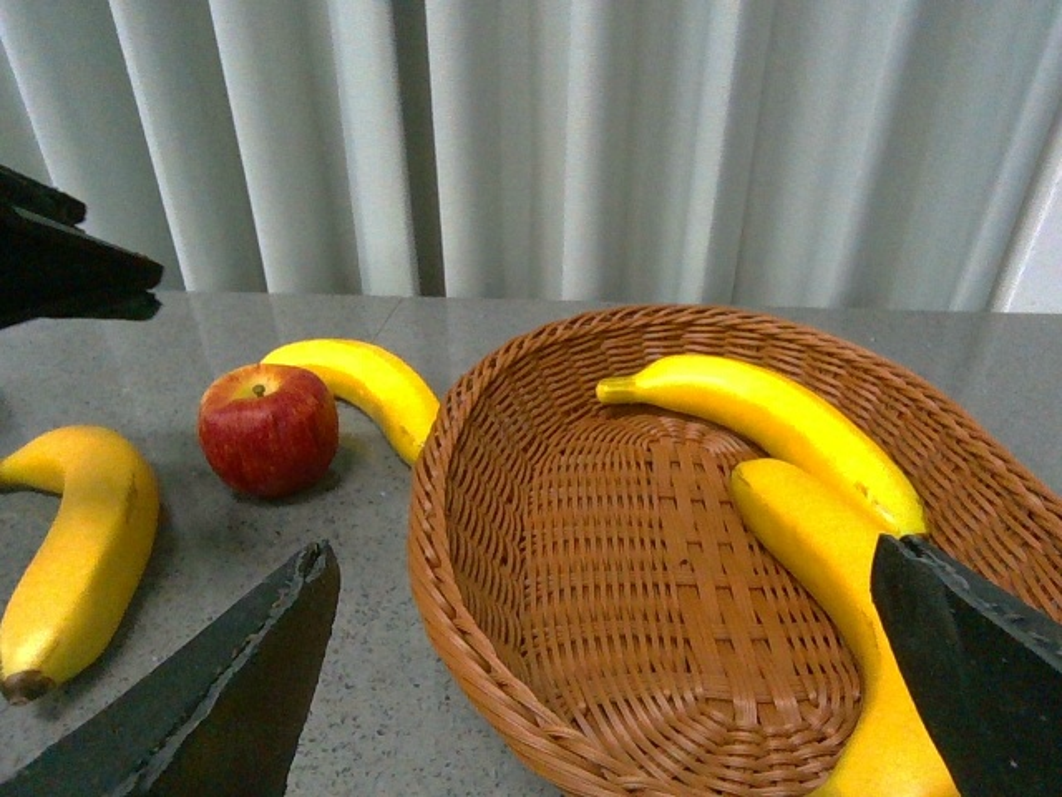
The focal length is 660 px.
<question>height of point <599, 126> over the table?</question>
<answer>155 millimetres.</answer>
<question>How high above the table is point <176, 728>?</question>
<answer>168 millimetres.</answer>
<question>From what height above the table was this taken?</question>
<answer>227 millimetres.</answer>
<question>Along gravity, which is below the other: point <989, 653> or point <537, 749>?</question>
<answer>Point <537, 749>.</answer>
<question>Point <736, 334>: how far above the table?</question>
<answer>61 millimetres.</answer>
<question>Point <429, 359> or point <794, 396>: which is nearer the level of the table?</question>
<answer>Point <429, 359>.</answer>
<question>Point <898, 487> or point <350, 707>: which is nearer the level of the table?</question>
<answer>Point <350, 707>.</answer>
